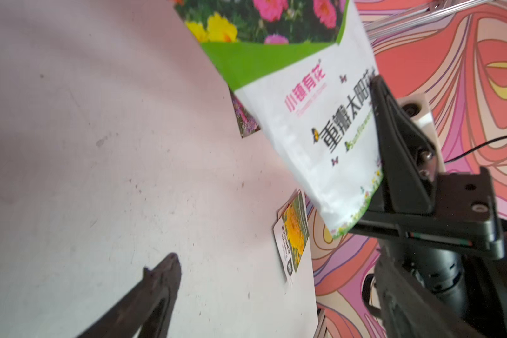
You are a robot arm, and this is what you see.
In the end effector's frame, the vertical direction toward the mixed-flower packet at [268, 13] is up.
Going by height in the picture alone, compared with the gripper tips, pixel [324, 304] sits lower.
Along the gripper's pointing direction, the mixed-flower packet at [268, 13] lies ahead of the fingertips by 1.3 inches.
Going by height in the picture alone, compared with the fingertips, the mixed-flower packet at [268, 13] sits higher.
